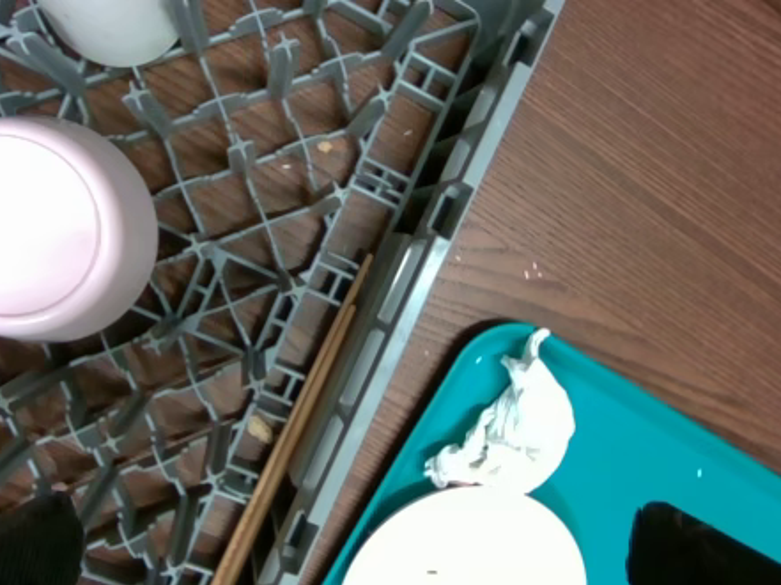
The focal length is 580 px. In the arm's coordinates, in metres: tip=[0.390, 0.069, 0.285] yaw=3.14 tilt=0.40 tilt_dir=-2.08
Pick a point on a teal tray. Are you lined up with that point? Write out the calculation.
Teal tray: pixel (645, 458)
Spot straight below the gripper: (267, 327)
Error right in the picture ~ 0.286 m
Error up in the picture ~ -0.108 m
Picture right, in the arm's axes = (cos(yaw), sin(yaw)) = (cos(3.14), sin(3.14)) = (-1.000, 0.002)
Picture up, in the arm's axes = (-sin(yaw), cos(yaw)) = (-0.002, -1.000)
Move = error right * picture right + error up * picture up = 0.286 * (-1.000, 0.002) + (-0.108) * (-0.002, -1.000) = (-0.286, 0.109) m
New position = tip + move = (0.390, 0.069) + (-0.286, 0.109) = (0.104, 0.178) m
Distance to move = sqrt((-0.286)**2 + 0.109**2) = 0.306 m
Lined up (within 0.02 m)? 0.306 >= 0.02, so no
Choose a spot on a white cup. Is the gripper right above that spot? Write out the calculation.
White cup: pixel (23, 210)
Spot straight below the gripper: (267, 327)
Error right in the picture ~ -0.113 m
Error up in the picture ~ 0.065 m
Picture right, in the arm's axes = (cos(yaw), sin(yaw)) = (cos(3.14), sin(3.14)) = (-1.000, 0.002)
Picture up, in the arm's axes = (-sin(yaw), cos(yaw)) = (-0.002, -1.000)
Move = error right * picture right + error up * picture up = -0.113 * (-1.000, 0.002) + 0.065 * (-0.002, -1.000) = (0.113, -0.065) m
New position = tip + move = (0.390, 0.069) + (0.113, -0.065) = (0.503, 0.004) m
Distance to move = sqrt(0.113**2 + (-0.065)**2) = 0.130 m
Lined up (within 0.02 m)? 0.130 >= 0.02, so no
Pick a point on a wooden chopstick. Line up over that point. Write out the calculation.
Wooden chopstick: pixel (236, 555)
Spot straight below the gripper: (267, 327)
Error right in the picture ~ -0.023 m
Error up in the picture ~ -0.151 m
Picture right, in the arm's axes = (cos(yaw), sin(yaw)) = (cos(3.14), sin(3.14)) = (-1.000, 0.002)
Picture up, in the arm's axes = (-sin(yaw), cos(yaw)) = (-0.002, -1.000)
Move = error right * picture right + error up * picture up = -0.023 * (-1.000, 0.002) + (-0.151) * (-0.002, -1.000) = (0.023, 0.151) m
New position = tip + move = (0.390, 0.069) + (0.023, 0.151) = (0.413, 0.220) m
Distance to move = sqrt(0.023**2 + 0.151**2) = 0.153 m
Lined up before moving (within 0.02 m)? 0.153 >= 0.02, so no
